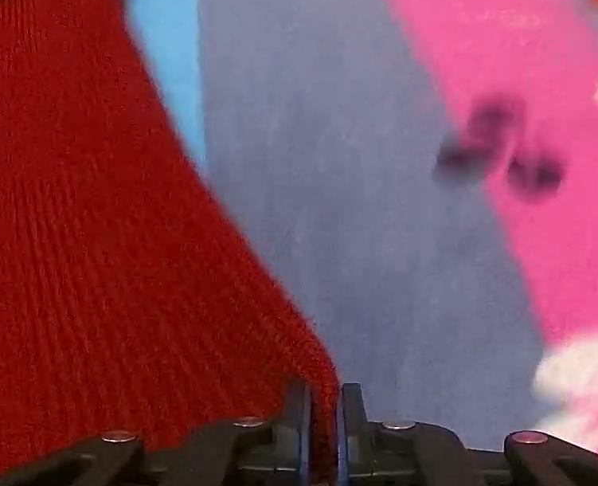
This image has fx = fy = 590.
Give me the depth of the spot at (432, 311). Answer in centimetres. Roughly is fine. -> 22
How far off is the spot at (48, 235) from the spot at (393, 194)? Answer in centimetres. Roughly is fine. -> 15
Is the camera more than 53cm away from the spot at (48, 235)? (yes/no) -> no
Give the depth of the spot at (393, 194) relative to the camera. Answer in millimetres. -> 261
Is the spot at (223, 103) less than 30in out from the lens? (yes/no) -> yes
